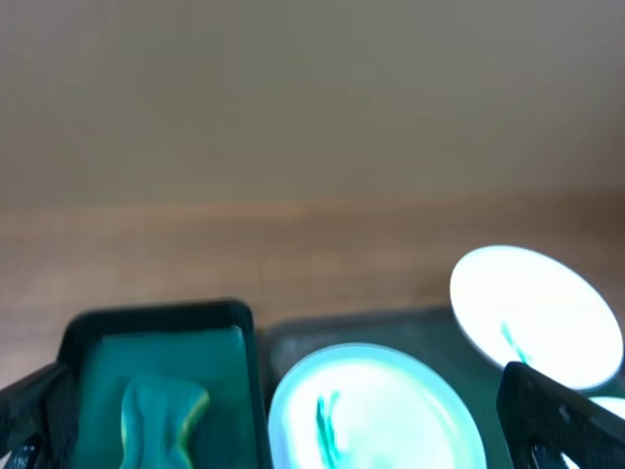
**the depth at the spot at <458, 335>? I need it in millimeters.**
Approximately 486 mm.

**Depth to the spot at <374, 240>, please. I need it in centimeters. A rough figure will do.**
Approximately 61 cm.

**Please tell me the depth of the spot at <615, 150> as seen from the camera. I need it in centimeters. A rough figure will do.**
Approximately 77 cm.

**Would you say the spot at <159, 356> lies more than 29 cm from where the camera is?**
Yes.

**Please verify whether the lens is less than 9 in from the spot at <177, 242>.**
No.

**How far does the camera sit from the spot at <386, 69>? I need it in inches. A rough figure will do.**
Approximately 23 in.

